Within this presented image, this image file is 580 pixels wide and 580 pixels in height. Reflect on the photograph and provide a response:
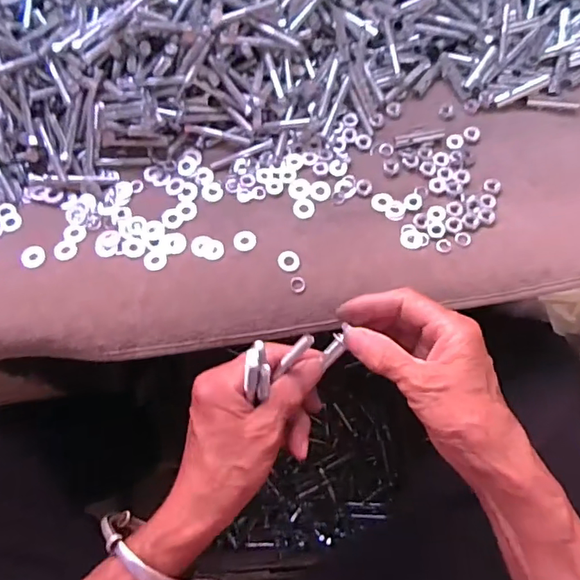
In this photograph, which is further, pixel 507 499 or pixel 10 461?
pixel 10 461

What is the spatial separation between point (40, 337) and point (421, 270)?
0.296m

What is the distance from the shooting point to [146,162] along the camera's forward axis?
0.428 m

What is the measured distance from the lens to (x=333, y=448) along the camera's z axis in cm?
65.8

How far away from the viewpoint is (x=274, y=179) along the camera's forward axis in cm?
42.0

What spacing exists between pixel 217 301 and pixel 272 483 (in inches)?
13.89

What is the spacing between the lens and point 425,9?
44.5 centimetres

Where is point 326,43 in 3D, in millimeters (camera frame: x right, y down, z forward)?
(32, -215, 437)

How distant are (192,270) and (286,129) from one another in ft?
0.479

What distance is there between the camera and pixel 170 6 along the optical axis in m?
0.403

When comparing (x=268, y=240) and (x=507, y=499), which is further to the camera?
(x=268, y=240)

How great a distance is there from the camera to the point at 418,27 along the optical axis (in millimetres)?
443

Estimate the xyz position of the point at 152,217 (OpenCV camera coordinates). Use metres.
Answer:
(-0.112, -0.059, 0.409)

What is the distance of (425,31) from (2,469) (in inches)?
20.94

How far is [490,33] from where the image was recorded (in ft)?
1.437

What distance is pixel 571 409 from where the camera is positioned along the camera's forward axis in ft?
1.390

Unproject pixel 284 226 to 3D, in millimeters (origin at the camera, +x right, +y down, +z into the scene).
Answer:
(-4, -51, 406)

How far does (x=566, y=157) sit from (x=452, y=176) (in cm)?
9.5

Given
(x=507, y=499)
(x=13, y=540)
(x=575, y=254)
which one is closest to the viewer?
(x=507, y=499)

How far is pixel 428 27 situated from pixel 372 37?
5.2 cm

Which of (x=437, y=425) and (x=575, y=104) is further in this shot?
(x=575, y=104)

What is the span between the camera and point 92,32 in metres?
0.389

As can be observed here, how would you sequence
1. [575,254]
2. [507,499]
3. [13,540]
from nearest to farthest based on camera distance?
1. [507,499]
2. [575,254]
3. [13,540]
